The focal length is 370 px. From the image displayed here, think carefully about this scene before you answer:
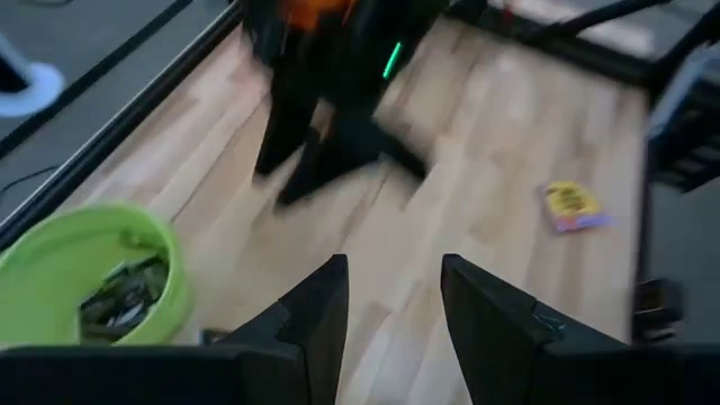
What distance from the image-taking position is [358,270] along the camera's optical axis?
463 mm

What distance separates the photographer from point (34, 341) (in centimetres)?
31.8

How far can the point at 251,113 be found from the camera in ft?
1.84

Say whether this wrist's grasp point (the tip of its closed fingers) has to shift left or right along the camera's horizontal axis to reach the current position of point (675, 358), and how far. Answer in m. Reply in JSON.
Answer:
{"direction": "right", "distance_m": 0.020}

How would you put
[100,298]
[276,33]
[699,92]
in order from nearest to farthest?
[276,33], [100,298], [699,92]

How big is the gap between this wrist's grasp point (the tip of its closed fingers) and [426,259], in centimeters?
38.0

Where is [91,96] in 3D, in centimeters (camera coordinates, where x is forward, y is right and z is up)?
(160.6, -121.0, 49.0)

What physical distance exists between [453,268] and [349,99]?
0.18 metres

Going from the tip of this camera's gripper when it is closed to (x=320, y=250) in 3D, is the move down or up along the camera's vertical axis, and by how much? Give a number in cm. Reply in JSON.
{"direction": "down", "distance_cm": 3.8}

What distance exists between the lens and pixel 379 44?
9.57 inches

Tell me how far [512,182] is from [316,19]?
1.399 feet

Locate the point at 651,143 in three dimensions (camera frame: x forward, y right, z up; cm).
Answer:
(61.1, 48.9, 10.6)

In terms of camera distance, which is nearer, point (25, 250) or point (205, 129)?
point (25, 250)

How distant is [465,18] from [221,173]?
1.794ft

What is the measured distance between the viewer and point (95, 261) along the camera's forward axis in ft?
1.30

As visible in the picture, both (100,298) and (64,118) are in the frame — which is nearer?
(100,298)

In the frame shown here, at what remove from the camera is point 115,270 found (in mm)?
416

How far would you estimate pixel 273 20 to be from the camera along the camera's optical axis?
8.47 inches

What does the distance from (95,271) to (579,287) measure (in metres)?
0.59

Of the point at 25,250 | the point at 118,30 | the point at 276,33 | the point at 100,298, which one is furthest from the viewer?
the point at 118,30

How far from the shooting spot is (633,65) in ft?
2.22

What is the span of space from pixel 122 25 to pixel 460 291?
2.33m

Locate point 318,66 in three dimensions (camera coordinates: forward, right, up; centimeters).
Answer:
(23.1, -2.8, 8.9)

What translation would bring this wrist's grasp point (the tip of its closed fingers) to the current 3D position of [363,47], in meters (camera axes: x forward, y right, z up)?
(0.130, -0.010, 0.124)

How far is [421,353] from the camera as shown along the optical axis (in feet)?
1.39

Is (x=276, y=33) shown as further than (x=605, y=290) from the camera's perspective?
No

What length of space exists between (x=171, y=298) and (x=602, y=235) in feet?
1.81
